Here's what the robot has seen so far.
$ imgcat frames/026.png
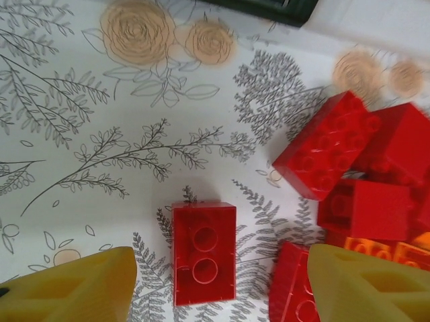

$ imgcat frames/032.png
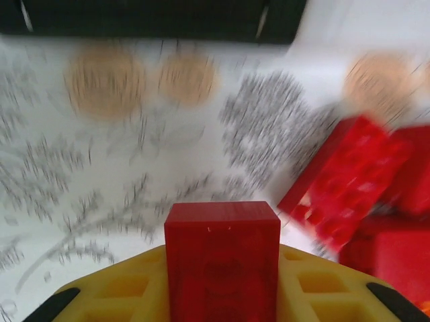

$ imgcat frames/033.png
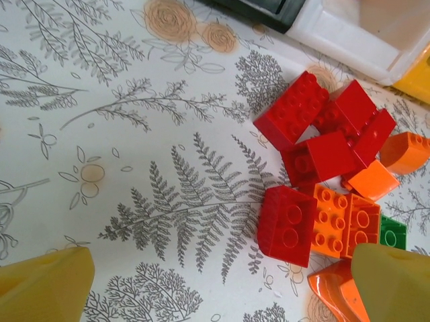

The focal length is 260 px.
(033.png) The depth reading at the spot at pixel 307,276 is 19.6 cm.
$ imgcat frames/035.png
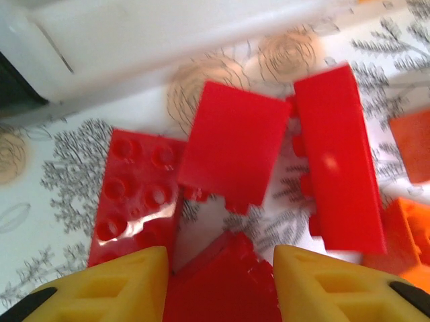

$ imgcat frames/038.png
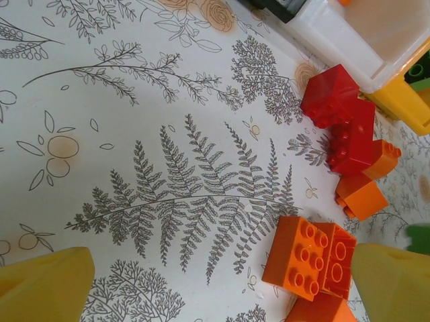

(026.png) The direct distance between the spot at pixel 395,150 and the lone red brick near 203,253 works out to 12.3 cm.
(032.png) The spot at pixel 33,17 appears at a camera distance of 9.7 cm.
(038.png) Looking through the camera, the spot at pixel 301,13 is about 19.2 cm away.
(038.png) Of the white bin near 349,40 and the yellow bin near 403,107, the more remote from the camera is the yellow bin.
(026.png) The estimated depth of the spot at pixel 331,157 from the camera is 15.2 cm.
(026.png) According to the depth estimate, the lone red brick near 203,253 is 13.1 cm from the camera.
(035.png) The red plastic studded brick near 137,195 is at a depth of 10.3 cm.
